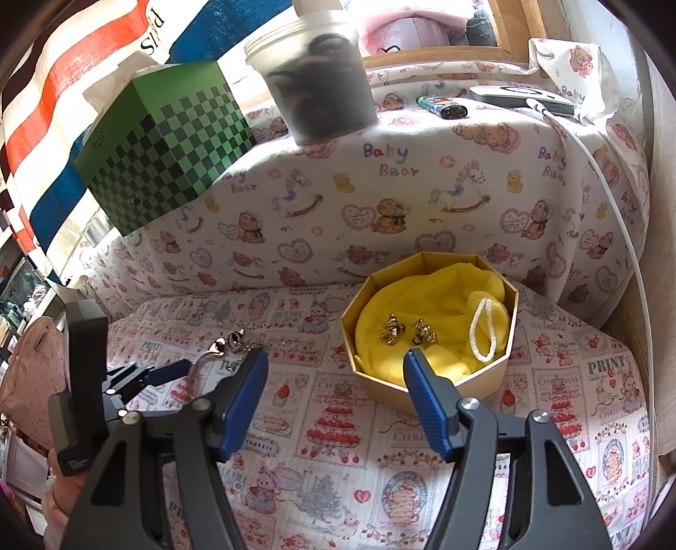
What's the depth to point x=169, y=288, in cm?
About 35.1 cm.
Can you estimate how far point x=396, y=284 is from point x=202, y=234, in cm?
About 21.1 cm.
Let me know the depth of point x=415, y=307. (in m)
About 0.195 m.
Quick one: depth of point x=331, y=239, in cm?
About 22.9 cm.
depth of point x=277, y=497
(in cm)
About 13.3 cm.
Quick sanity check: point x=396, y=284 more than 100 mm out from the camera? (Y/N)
Y.
